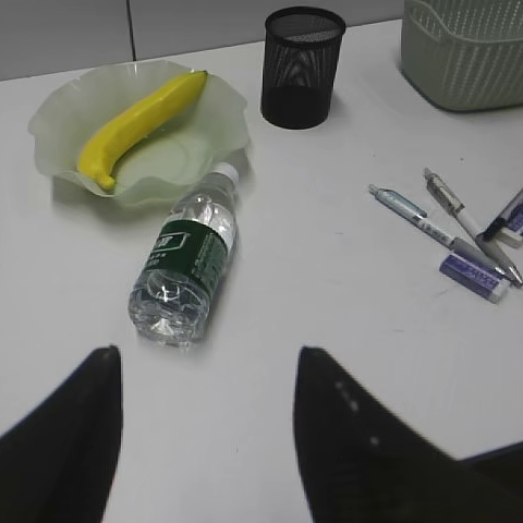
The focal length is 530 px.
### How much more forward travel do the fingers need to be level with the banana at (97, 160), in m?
The banana at (97, 160): 0.411 metres.

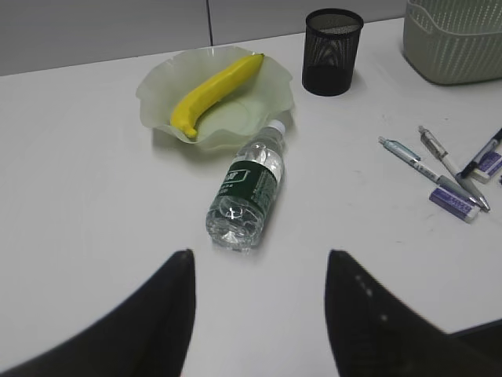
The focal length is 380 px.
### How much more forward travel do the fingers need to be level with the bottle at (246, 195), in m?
The bottle at (246, 195): 0.257 metres.

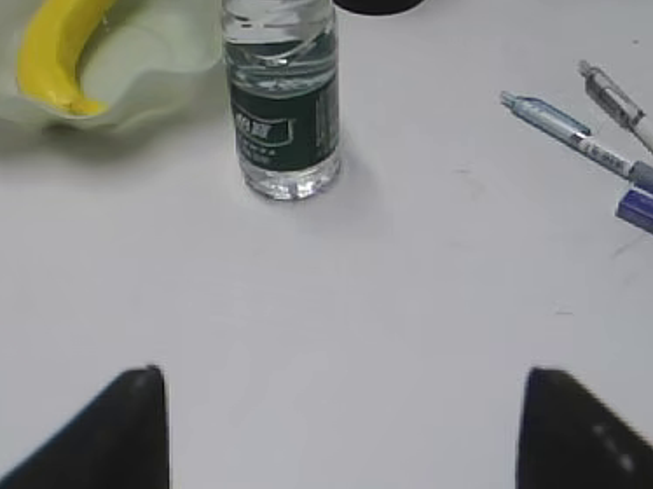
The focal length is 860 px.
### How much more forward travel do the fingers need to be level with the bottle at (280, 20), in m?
The bottle at (280, 20): 0.304 metres.

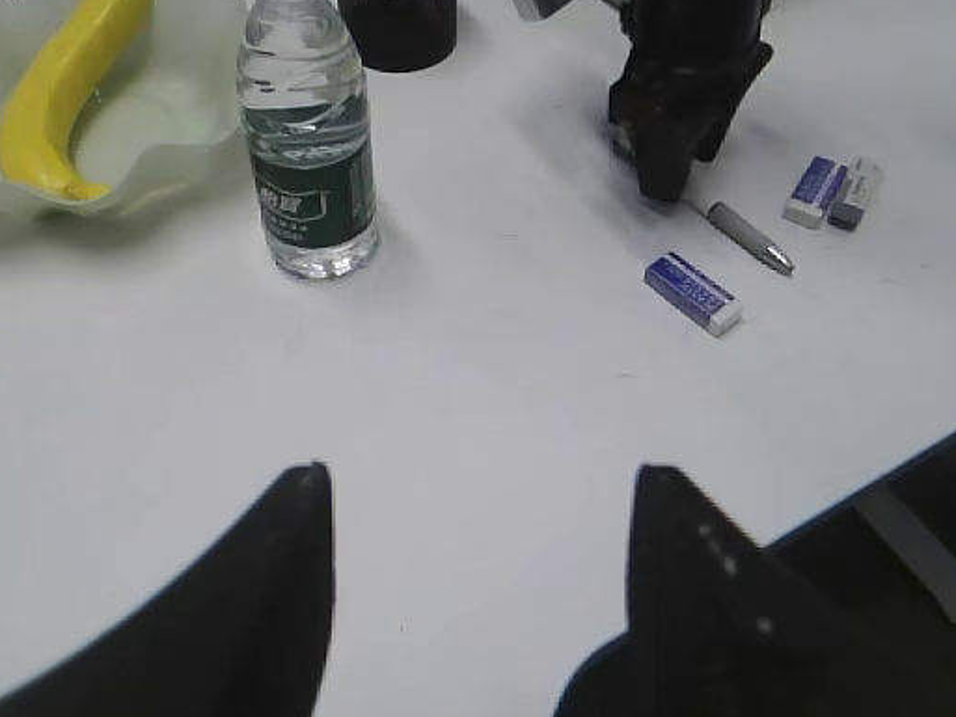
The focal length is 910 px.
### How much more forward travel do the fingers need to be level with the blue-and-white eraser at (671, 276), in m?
The blue-and-white eraser at (671, 276): 0.339 metres.

